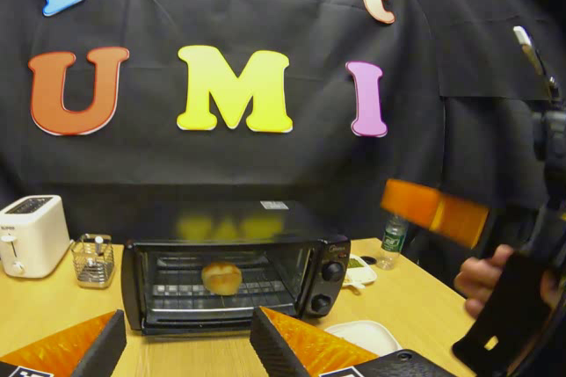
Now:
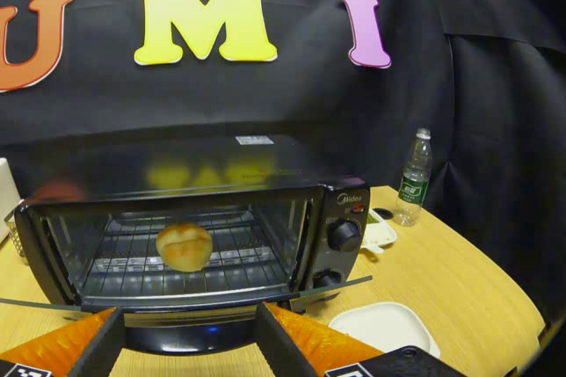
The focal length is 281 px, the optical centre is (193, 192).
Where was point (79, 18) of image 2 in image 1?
[132, 77]
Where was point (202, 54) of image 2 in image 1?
[232, 123]
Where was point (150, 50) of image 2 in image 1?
[190, 117]
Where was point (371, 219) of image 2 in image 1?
[356, 263]
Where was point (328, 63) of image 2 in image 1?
[333, 133]
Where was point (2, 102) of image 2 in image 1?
[56, 144]
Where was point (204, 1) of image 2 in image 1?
[237, 73]
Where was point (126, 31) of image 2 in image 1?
[171, 95]
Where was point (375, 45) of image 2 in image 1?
[375, 115]
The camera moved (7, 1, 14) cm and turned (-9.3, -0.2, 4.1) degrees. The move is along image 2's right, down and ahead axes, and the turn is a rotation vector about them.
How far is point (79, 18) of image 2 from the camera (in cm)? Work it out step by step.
In image 1: (132, 77)
Lens distortion: too large to triangulate
Depth ~ 47.8 cm
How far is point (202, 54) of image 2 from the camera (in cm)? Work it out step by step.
In image 1: (232, 123)
Lens distortion: too large to triangulate
Depth ~ 53.4 cm
